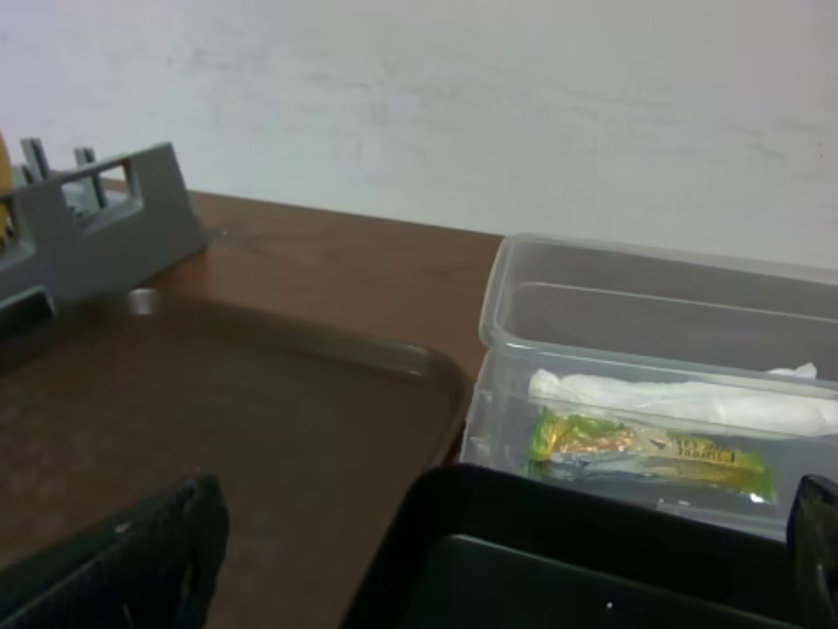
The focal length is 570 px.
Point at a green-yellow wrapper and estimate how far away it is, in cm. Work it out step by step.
Position in the image: (585, 446)
Endpoints: (533, 440), (769, 478)
Span in the image = sqrt((769 - 533)^2 + (478 - 440)^2) = 239 px
Physical span: about 13.3 cm
Depth = focal length * physical span / span in the image = 570 * 13.3 / 239 = 31.7 cm
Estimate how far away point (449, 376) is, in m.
0.385
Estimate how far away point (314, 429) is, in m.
0.337
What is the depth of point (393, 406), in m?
0.362
